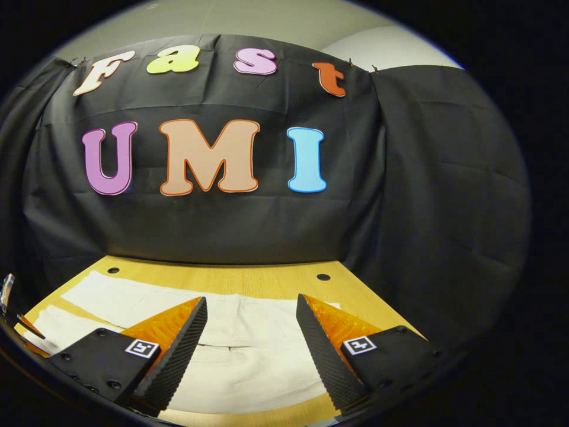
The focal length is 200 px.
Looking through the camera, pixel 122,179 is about 435 mm away.
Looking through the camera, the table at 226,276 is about 559 mm away.
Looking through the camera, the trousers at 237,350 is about 274 mm away.
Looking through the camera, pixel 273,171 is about 591 mm away.
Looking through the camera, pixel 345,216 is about 706 mm away.
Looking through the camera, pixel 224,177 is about 543 mm away.
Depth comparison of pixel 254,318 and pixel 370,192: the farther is pixel 370,192.
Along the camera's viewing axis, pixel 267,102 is 541 mm out.
